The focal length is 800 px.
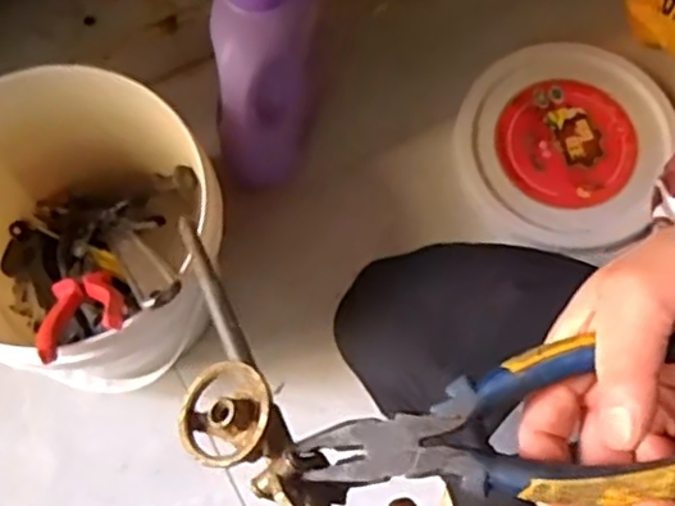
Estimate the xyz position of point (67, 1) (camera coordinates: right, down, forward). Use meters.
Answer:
(-0.264, -0.244, 0.793)

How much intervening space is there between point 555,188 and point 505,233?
0.07 meters

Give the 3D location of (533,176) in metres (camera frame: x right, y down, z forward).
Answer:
(0.194, -0.076, 0.793)

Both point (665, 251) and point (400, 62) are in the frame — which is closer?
point (665, 251)

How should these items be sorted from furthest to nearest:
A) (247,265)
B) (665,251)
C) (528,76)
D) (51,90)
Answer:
(528,76) → (247,265) → (51,90) → (665,251)

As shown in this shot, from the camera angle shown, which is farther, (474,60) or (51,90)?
(474,60)

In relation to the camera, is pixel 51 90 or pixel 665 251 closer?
pixel 665 251

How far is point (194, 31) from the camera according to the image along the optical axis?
79.3cm

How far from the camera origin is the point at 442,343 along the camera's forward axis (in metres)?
0.58

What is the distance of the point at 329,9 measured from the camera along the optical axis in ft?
2.67

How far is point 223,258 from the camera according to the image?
28.73 inches

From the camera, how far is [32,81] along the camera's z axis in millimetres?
614

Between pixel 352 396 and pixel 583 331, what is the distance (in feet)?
1.41

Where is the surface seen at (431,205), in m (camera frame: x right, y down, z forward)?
(0.092, -0.046, 0.781)

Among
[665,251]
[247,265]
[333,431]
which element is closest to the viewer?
[665,251]

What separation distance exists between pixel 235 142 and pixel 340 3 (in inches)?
8.50

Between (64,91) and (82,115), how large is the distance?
0.115ft

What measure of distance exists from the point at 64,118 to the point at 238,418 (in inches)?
15.86

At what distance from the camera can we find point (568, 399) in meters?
0.35

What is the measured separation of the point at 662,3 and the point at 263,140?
379 millimetres

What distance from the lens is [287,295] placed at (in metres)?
0.74

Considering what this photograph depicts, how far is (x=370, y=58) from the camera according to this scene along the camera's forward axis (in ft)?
2.69

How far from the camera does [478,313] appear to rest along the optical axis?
0.57 m
